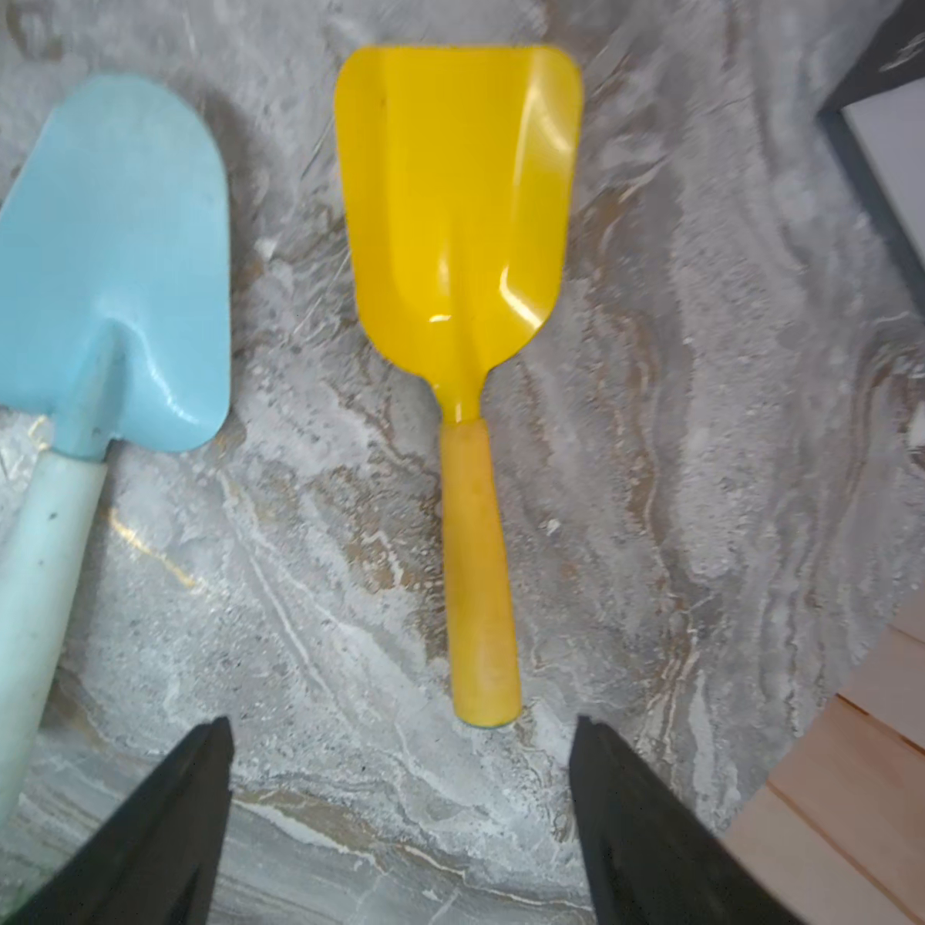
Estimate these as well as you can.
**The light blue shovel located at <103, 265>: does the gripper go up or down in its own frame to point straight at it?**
Up

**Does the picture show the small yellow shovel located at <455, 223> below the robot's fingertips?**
No

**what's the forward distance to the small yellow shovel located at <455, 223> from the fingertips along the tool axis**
11.6 cm

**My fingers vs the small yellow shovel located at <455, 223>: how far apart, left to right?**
Right by 1.4 cm

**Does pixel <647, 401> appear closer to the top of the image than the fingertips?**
Yes

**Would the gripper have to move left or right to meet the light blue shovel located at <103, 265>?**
Left

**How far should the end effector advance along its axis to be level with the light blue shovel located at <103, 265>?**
9.1 cm

